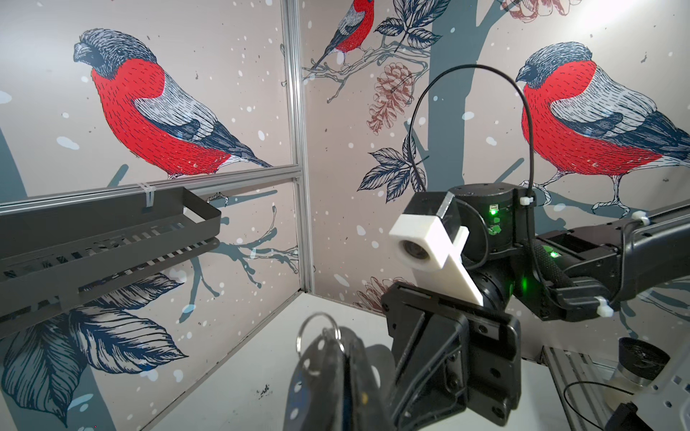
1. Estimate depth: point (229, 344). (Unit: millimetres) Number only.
658
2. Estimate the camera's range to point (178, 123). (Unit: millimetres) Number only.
506
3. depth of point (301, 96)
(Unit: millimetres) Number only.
774
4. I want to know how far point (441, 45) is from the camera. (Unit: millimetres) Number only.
562
